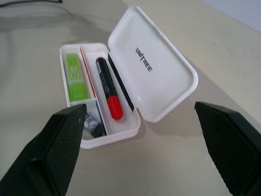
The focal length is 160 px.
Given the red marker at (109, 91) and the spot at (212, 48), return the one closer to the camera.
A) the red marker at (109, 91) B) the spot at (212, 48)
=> A) the red marker at (109, 91)
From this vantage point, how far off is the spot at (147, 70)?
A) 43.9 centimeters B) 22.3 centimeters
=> B) 22.3 centimeters
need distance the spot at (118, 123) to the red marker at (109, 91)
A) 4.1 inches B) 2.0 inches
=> B) 2.0 inches
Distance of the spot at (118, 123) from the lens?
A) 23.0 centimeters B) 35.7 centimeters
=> A) 23.0 centimeters
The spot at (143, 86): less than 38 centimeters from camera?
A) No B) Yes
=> B) Yes
